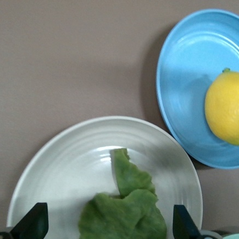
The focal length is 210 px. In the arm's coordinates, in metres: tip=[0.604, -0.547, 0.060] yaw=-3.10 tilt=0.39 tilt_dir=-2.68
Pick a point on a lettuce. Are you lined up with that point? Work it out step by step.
Lettuce: pixel (122, 222)
Spot straight below the gripper: (95, 199)
Error right in the image ~ 0.025 m
Error up in the image ~ -0.022 m
Image right, in the arm's axes = (cos(yaw), sin(yaw)) = (cos(-3.10), sin(-3.10)) = (-0.999, -0.042)
Image up, in the arm's axes = (-sin(yaw), cos(yaw)) = (0.042, -0.999)
Move = error right * image right + error up * image up = 0.025 * (-0.999, -0.042) + (-0.022) * (0.042, -0.999) = (-0.026, 0.021) m
Target = tip + move = (0.604, -0.547) + (-0.026, 0.021) = (0.578, -0.526) m
Length of the move = sqrt((-0.026)**2 + 0.021**2) = 0.033 m
Lined up (within 0.02 m)? 0.033 >= 0.02, so no
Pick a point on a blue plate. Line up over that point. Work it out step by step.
Blue plate: pixel (188, 82)
Spot straight below the gripper: (95, 199)
Error right in the image ~ 0.121 m
Error up in the image ~ 0.132 m
Image right, in the arm's axes = (cos(yaw), sin(yaw)) = (cos(-3.10), sin(-3.10)) = (-0.999, -0.042)
Image up, in the arm's axes = (-sin(yaw), cos(yaw)) = (0.042, -0.999)
Move = error right * image right + error up * image up = 0.121 * (-0.999, -0.042) + 0.132 * (0.042, -0.999) = (-0.115, -0.137) m
Target = tip + move = (0.604, -0.547) + (-0.115, -0.137) = (0.489, -0.684) m
Length of the move = sqrt((-0.115)**2 + (-0.137)**2) = 0.179 m
Already lined up (within 0.02 m)? 0.179 >= 0.02, so no
